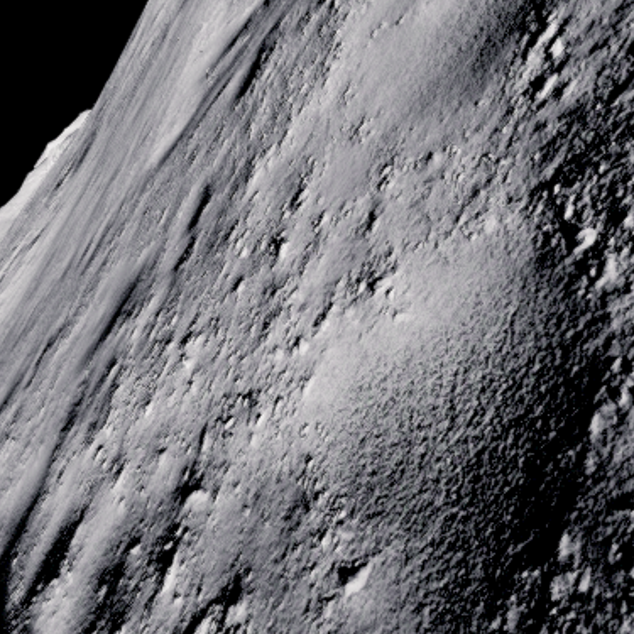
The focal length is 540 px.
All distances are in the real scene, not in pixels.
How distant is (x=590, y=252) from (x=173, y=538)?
180cm

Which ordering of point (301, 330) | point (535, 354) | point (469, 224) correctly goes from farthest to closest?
point (301, 330) > point (469, 224) > point (535, 354)

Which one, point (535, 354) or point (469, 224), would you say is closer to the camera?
point (535, 354)

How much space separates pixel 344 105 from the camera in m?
2.49

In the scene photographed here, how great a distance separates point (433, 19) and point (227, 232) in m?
1.57

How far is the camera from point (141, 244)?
493cm

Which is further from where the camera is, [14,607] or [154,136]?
[154,136]

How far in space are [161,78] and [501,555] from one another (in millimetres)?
10542

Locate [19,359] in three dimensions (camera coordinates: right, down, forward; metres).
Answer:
(-4.87, 0.66, 8.59)

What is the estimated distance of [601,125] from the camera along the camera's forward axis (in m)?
1.32

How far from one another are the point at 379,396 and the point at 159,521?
1292 millimetres

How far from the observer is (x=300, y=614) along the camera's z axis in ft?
4.93

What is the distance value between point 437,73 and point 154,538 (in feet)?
7.07

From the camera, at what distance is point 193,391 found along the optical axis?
2600 mm

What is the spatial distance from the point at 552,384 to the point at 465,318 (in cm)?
29

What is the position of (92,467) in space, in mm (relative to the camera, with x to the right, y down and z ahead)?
(-1384, 894, 3352)

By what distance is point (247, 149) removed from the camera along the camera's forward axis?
11.2ft

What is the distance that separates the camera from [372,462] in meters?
1.52

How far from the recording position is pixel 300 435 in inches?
71.5

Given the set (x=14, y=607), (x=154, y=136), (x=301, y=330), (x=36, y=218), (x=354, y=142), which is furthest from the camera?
(x=36, y=218)

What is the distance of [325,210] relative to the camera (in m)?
2.24

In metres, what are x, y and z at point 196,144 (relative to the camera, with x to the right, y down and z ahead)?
(-1.13, -1.63, 4.80)

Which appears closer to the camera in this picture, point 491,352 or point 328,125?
point 491,352
